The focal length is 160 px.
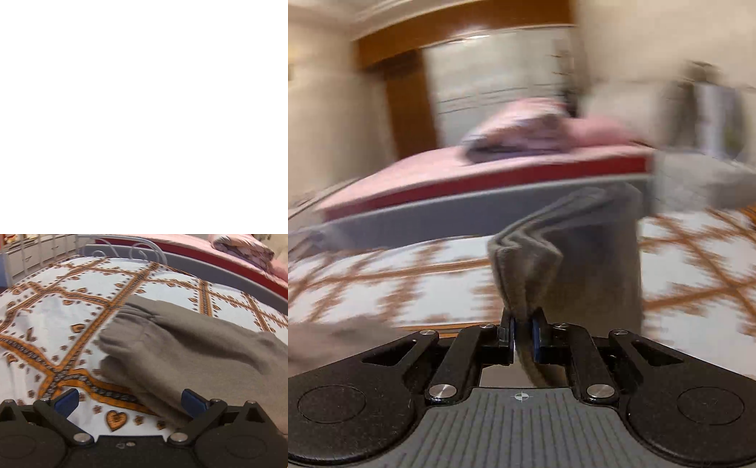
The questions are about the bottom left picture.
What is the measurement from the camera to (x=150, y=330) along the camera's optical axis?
0.688 ft

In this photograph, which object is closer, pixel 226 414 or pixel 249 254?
pixel 226 414

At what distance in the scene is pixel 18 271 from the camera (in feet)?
3.715

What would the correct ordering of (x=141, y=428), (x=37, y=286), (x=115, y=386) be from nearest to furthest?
(x=141, y=428), (x=115, y=386), (x=37, y=286)

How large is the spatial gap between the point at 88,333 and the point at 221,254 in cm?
115.0

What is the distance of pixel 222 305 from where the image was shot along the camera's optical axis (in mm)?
408

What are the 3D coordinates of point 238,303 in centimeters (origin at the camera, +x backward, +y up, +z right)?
(-44.8, 15.0, 30.7)

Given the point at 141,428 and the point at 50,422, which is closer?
the point at 50,422

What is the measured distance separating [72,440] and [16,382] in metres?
0.181

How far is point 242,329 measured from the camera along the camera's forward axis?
0.945 ft

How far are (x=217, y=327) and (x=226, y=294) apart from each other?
1.070 ft

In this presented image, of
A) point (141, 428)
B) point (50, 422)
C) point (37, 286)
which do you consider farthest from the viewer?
point (37, 286)

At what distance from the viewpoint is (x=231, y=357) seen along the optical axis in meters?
0.223

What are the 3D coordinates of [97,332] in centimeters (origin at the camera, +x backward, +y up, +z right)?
(-26.6, 3.2, -7.8)

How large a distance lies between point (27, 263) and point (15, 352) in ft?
5.550

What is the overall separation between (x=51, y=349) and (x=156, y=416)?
18.3 centimetres

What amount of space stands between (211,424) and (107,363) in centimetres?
13.9

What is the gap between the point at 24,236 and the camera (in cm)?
121.1

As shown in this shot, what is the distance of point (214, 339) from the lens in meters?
0.221

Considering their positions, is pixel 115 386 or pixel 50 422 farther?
pixel 115 386

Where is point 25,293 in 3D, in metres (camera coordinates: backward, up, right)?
(-0.310, 0.144, -0.291)

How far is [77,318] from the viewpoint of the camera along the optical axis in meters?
0.284

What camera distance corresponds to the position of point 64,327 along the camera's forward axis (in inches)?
10.36
